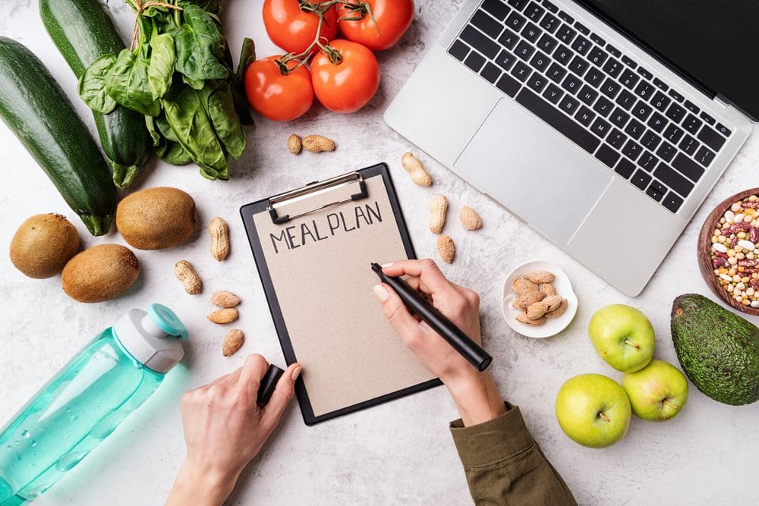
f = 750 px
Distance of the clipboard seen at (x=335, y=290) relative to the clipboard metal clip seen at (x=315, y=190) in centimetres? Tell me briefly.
roughly 10.3 centimeters
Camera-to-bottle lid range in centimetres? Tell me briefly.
About 69.1 centimeters from the camera.
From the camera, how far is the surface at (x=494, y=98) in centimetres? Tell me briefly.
The surface at (x=494, y=98) sits about 71.7 centimeters away.
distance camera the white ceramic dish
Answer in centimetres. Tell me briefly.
74.0 centimeters, roughly.
